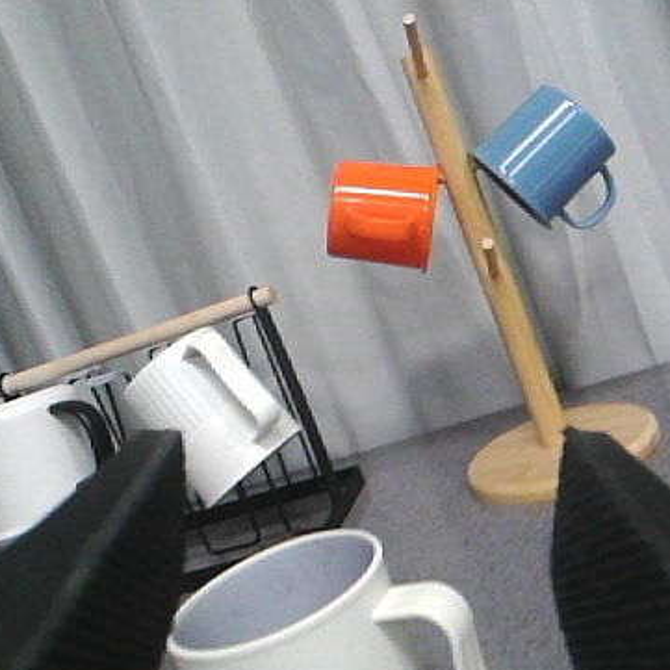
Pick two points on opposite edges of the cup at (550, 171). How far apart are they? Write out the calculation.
Real size ≈ 7.2 cm
Opposite edges: (519, 203), (598, 124)
Size in pixels = sqrt((598 - 519)^2 + (203 - 124)^2) = 112 px
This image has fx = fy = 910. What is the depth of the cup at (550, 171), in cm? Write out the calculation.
Depth = focal length * real size / size in pixels = 910 * 7.2 / 112 = 58.5 cm
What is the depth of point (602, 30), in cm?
73.9
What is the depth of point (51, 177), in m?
0.85
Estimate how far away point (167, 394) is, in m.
0.61
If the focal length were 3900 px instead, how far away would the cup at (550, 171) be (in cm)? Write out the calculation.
Depth = focal length * real size / size in pixels = 3900 * 7.2 / 112 = 250.7 cm
